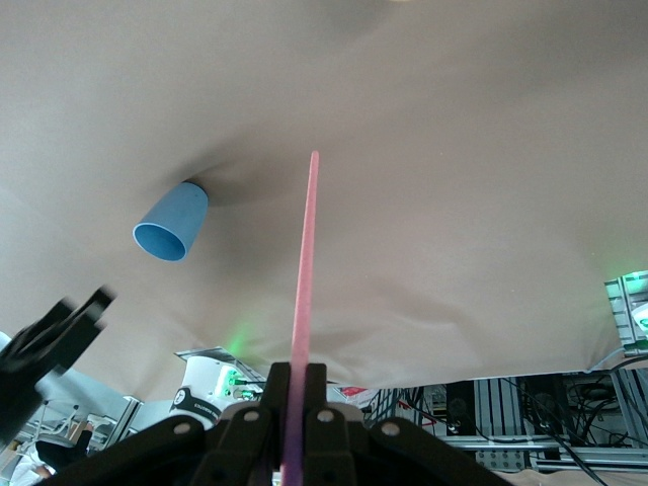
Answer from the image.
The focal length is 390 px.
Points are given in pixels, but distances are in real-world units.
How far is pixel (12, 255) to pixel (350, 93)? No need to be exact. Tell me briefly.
Straight-line distance, pixel (12, 255) to pixel (350, 93): 872 mm.
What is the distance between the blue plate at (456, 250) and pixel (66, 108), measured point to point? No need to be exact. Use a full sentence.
I can't tell, because I don't see any blue plate.
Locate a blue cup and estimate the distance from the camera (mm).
(172, 222), 526 mm
